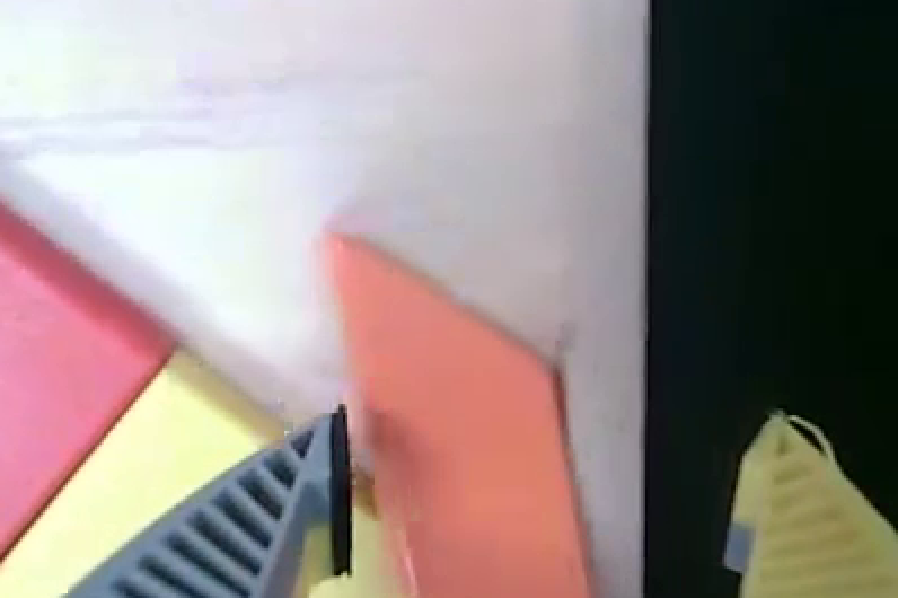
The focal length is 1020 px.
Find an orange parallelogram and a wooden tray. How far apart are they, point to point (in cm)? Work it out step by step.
Orange parallelogram: at (465, 484), depth ≈ 14.1 cm
Wooden tray: at (610, 34), depth ≈ 12.5 cm
Offset across the image ≈ 6.0 cm
Depth offset = 14.1 − 12.5 = 1.6 cm
Straight-line distance = √(offset across the image² + depth offset²) = √(6.0² + 1.6²) = 6.2 cm
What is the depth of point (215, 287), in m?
0.133
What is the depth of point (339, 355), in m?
0.137
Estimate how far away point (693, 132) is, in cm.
13.3
